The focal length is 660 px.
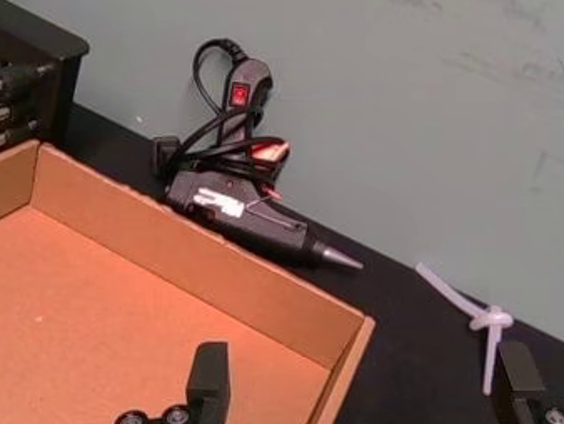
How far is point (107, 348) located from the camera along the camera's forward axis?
30.7 centimetres

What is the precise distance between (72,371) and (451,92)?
9.64 inches

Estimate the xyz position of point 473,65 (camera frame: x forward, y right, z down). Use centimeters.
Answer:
(36.1, 10.9, -8.3)

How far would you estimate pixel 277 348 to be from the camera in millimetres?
339

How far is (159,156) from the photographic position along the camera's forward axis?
0.421 metres

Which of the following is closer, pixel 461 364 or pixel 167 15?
pixel 461 364

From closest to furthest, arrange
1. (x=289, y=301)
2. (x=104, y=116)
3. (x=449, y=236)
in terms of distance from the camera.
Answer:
(x=289, y=301), (x=449, y=236), (x=104, y=116)

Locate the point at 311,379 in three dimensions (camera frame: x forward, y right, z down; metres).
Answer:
(0.328, 0.015, 0.082)

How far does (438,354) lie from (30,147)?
246 mm

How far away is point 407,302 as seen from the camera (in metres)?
0.404

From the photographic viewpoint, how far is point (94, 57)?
46.2 cm

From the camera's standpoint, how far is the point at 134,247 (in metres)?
0.354

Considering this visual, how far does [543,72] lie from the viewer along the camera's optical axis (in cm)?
34.8

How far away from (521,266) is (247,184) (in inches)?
6.99

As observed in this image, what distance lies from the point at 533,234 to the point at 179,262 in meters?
0.210

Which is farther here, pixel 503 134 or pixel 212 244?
pixel 503 134

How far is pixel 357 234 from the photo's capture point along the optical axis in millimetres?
439

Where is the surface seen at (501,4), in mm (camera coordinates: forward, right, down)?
(341, 119, -113)

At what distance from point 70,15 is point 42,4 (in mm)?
24

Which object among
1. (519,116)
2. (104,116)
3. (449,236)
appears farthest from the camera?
(104,116)

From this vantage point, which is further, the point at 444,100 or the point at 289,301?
the point at 444,100

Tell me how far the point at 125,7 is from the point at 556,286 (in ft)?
1.085

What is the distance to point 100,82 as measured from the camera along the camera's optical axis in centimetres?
47.0
